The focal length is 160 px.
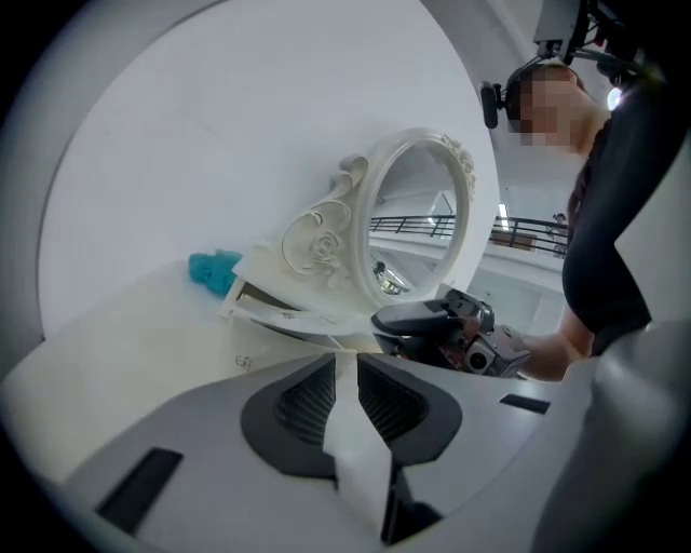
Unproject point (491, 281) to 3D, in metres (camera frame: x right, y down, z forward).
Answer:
(2.874, 0.137, 2.614)

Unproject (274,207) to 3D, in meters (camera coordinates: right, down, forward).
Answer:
(-0.160, -0.148, 0.330)

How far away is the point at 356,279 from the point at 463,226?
1.849 feet

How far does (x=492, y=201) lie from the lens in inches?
31.09

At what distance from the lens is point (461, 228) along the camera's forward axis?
0.613 metres

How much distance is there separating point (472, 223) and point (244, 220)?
2.798 feet

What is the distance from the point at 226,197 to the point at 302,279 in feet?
0.805

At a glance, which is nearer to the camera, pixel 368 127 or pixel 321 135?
pixel 321 135

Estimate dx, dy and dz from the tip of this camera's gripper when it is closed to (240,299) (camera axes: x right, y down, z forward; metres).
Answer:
(-0.160, -0.017, 0.097)

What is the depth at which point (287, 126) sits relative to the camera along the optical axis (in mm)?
286

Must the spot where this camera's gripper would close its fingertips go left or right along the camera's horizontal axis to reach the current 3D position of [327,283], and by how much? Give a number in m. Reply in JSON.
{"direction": "left", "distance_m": 0.055}

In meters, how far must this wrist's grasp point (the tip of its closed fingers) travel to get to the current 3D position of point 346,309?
0.327

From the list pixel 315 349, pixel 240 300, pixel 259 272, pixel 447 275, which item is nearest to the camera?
pixel 315 349

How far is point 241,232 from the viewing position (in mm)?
310

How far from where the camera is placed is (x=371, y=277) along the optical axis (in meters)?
0.427

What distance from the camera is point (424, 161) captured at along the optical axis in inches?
18.96

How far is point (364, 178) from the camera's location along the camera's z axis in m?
0.350

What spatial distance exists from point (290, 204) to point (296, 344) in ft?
1.014

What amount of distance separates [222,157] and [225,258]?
221 mm

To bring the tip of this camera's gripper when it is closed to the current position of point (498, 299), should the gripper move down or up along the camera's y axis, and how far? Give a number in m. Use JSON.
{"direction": "down", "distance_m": 0.527}

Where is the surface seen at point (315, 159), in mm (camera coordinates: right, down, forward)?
(-75, -277, 340)

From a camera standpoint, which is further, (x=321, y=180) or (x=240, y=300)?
(x=321, y=180)

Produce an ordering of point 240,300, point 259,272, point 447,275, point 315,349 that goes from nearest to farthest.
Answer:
point 315,349 < point 240,300 < point 259,272 < point 447,275

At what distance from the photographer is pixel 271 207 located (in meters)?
0.328

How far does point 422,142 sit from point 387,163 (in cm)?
19.1

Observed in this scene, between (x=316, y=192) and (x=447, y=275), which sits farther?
(x=447, y=275)

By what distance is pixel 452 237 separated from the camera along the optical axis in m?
0.639
